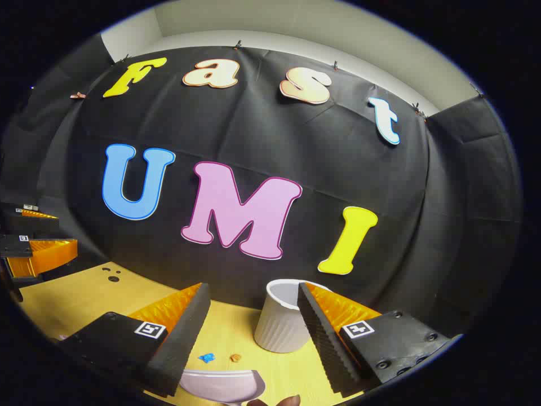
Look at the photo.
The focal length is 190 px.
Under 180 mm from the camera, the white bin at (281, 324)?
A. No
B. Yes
A
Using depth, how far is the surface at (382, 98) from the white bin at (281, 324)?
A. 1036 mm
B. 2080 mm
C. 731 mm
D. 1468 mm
A
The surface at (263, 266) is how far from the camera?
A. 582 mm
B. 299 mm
A
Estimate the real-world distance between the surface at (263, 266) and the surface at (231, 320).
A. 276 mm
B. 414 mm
A
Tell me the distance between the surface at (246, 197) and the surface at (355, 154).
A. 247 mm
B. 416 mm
B
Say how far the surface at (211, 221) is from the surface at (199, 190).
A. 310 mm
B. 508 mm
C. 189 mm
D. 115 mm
D
